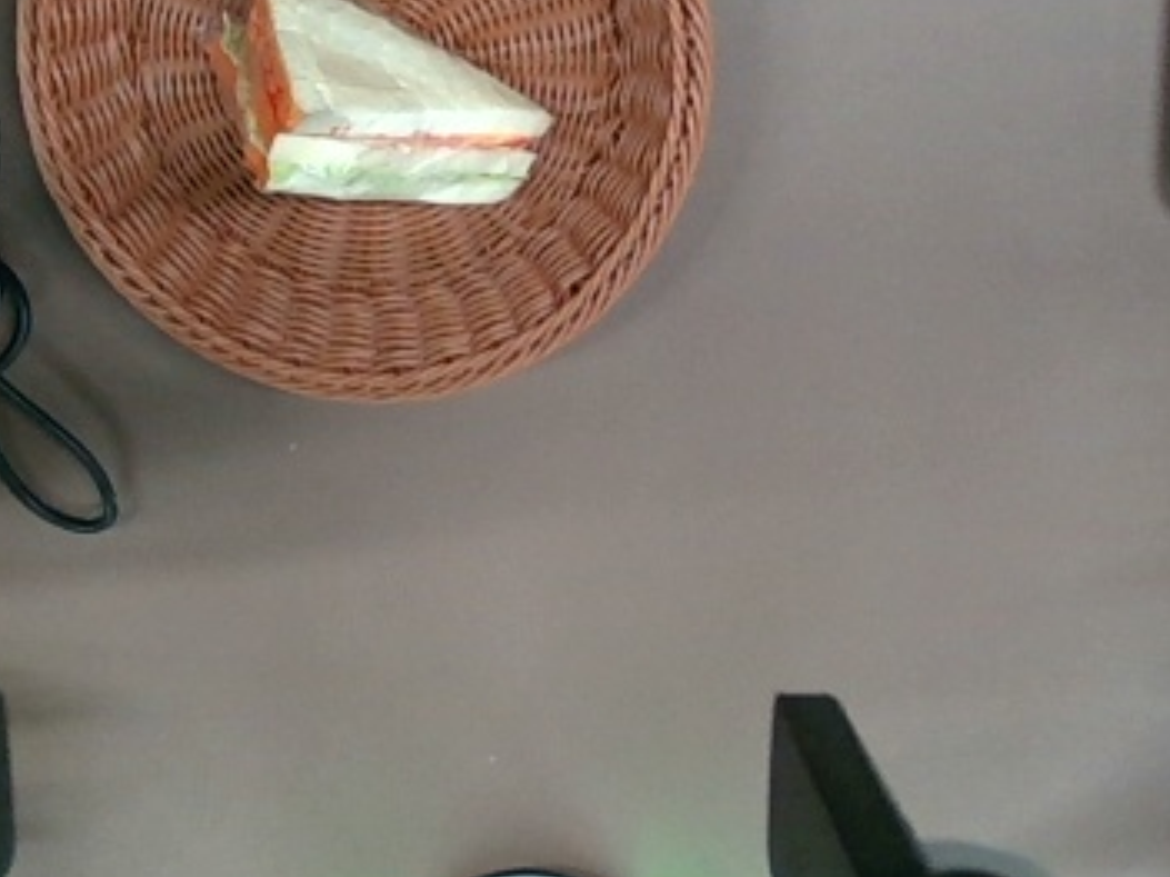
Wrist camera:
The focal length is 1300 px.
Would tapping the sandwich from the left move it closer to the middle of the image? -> Yes.
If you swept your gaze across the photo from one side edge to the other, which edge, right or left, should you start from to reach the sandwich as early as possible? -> Left.
